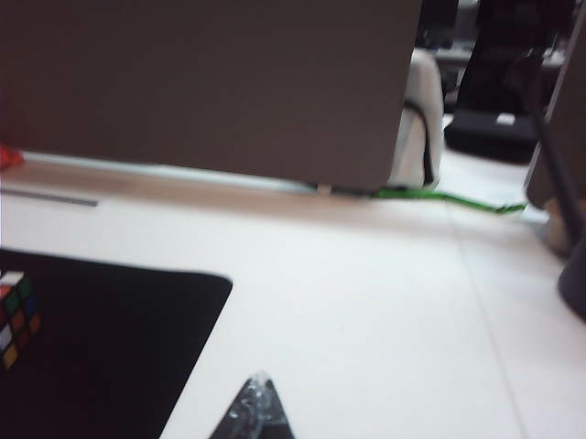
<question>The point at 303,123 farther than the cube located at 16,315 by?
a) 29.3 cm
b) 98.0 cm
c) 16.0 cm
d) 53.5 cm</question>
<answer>a</answer>
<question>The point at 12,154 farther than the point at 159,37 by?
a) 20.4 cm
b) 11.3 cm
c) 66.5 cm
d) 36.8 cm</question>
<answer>b</answer>
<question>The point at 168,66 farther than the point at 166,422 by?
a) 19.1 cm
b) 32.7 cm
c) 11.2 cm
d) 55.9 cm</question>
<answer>b</answer>
